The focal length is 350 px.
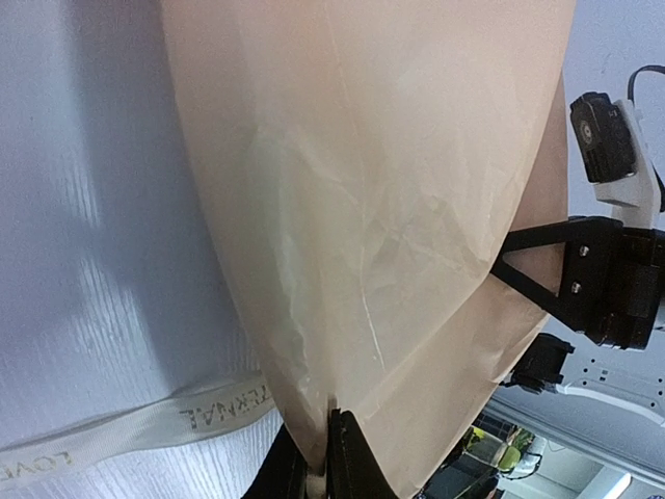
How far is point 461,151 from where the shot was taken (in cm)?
19.0

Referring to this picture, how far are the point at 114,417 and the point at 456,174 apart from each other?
0.677 feet

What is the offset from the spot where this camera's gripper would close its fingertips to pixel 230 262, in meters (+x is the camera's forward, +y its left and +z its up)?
(0.041, 0.037, 0.044)

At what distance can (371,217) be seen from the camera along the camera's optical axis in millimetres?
164

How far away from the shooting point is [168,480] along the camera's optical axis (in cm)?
14.2

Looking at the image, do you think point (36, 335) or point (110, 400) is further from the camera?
point (110, 400)

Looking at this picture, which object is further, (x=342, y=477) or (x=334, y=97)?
(x=334, y=97)

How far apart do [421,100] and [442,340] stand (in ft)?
0.45

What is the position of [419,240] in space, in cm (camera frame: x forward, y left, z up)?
(18.0, -5.0, 0.1)

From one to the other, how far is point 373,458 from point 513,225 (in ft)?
0.55

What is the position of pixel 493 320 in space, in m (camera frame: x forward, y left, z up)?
(0.204, -0.108, -0.049)

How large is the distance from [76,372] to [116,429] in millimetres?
35

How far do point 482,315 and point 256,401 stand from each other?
0.14 metres

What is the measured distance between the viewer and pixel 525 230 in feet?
0.56

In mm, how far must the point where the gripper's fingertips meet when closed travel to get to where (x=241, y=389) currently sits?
83

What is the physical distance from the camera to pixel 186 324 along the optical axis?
0.13 metres

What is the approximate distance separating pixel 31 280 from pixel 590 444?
92.5 centimetres

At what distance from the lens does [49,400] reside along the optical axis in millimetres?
90

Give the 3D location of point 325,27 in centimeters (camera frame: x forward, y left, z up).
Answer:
(12.9, -0.1, 9.0)

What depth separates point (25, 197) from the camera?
0.07 m

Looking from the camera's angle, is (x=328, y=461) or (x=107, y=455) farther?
(x=107, y=455)

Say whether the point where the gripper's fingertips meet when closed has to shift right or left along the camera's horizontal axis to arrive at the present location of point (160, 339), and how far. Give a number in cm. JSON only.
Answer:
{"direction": "left", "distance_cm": 6.2}

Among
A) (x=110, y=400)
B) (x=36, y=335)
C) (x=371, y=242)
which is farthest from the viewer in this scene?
(x=371, y=242)

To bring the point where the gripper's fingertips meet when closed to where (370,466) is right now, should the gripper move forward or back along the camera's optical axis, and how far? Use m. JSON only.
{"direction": "back", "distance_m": 0.030}

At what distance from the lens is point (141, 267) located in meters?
0.11

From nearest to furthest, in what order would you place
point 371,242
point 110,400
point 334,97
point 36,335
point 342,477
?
point 342,477 < point 36,335 < point 110,400 < point 334,97 < point 371,242

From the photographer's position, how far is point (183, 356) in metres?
0.13
